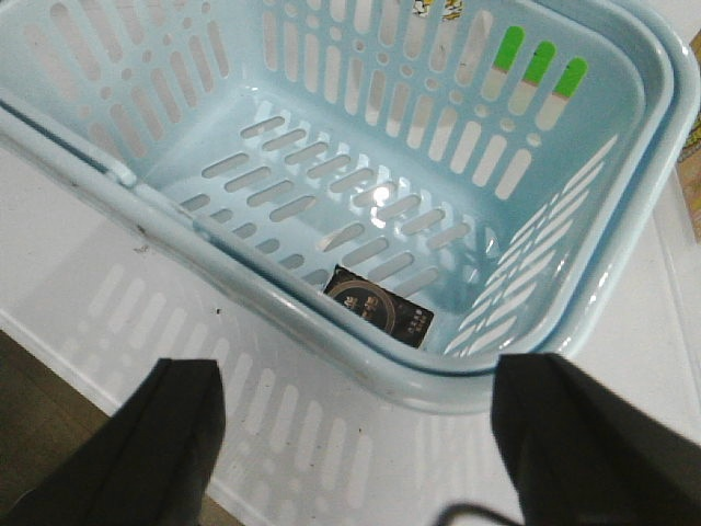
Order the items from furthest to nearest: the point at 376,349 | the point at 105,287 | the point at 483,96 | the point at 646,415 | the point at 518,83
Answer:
the point at 105,287 → the point at 483,96 → the point at 518,83 → the point at 376,349 → the point at 646,415

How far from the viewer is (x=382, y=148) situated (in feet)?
1.43

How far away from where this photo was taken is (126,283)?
0.39 m

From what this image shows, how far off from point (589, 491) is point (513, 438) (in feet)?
0.08

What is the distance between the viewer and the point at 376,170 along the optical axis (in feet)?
1.42

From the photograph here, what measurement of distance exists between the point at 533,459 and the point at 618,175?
170 millimetres

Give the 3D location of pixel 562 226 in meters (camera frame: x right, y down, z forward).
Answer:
(0.103, -0.011, 0.259)

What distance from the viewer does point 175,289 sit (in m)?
0.39

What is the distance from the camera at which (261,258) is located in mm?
197

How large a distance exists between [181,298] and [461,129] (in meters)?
0.23

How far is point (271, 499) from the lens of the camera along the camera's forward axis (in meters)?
0.33

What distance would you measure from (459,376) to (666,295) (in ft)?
0.98

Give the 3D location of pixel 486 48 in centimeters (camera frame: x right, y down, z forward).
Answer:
(8.1, -11.7, 31.5)

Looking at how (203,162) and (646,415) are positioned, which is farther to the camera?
(203,162)

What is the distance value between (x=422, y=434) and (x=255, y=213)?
199mm

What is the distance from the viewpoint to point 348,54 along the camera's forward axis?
38.4 cm

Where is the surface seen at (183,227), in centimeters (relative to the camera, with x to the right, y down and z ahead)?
(-6.1, -0.9, 20.2)

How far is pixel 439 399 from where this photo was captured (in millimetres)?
179

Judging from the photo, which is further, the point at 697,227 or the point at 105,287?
the point at 697,227

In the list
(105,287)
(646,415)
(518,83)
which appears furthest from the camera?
(105,287)

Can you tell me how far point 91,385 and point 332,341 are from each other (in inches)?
9.69

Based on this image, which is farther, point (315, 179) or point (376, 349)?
point (315, 179)

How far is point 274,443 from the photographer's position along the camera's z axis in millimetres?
346
